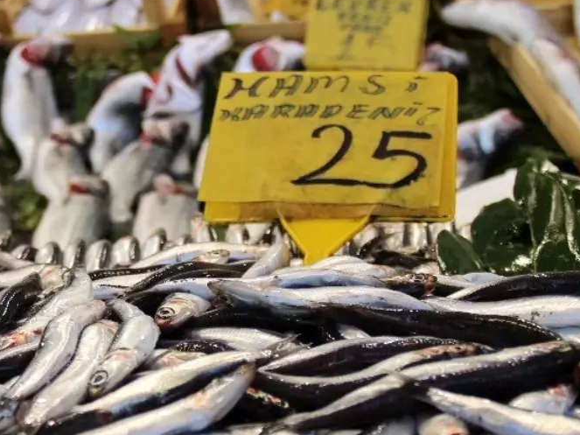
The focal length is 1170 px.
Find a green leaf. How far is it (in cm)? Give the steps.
Location: (558, 232)
Edges: (554, 179), (562, 270)
Apparent size = √((562 - 554)² + (270 - 179)²) = 91 px
True size ≈ 5.3 cm
Distance = focal length × true size / apparent size = 1170 × 5.3 / 91 = 68.1 cm
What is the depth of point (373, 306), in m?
0.573
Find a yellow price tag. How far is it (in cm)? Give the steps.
Location: (331, 149)
Edges: (207, 155), (455, 141)
Apparent size = √((455 - 207)² + (155 - 141)²) = 248 px
True size ≈ 15.8 cm
Distance = focal length × true size / apparent size = 1170 × 15.8 / 248 = 74.5 cm
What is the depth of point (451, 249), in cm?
70.1
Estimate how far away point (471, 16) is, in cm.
100.8
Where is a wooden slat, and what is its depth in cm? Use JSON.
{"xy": [560, 116], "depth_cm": 92.0}
